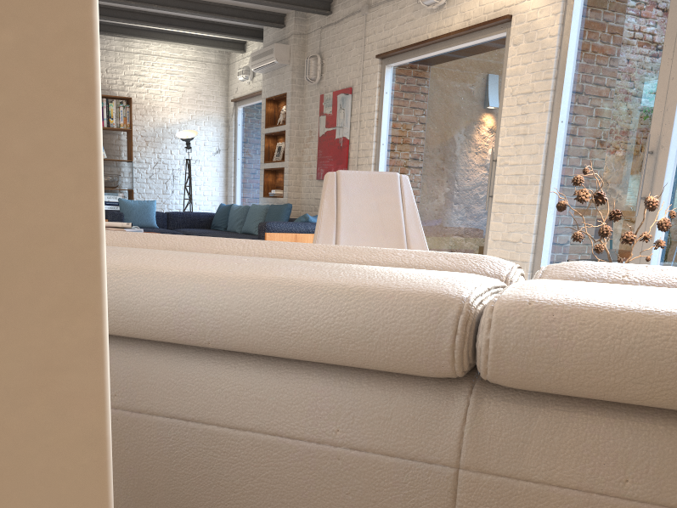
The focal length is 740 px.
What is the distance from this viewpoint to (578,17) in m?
5.91

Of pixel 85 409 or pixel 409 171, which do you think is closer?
pixel 85 409

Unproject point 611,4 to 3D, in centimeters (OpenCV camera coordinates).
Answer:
(185, -165, 565)

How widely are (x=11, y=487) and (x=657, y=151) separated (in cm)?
528

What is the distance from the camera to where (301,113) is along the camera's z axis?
973 cm

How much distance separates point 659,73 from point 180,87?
808 cm

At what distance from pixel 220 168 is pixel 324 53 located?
11.5 feet

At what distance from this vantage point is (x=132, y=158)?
36.5ft

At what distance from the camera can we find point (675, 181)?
5.06m

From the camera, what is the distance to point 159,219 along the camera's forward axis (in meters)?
10.7

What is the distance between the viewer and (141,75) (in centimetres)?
1152

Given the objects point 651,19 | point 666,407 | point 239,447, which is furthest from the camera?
point 651,19

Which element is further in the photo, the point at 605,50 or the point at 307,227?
the point at 307,227

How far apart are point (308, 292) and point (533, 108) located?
565 cm

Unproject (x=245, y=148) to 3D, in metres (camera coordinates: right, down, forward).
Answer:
(-1.43, -1.56, 11.80)

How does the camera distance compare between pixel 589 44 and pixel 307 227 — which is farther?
pixel 307 227

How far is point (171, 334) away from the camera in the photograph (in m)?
0.86

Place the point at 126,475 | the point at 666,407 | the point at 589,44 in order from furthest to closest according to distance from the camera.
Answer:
the point at 589,44 > the point at 126,475 > the point at 666,407

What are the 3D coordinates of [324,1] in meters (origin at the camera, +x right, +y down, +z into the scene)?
(-0.17, -2.75, 9.08)

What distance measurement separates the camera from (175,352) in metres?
0.89

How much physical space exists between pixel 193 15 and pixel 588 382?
10065mm

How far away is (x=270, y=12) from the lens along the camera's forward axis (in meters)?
9.72

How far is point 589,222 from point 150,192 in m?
7.67
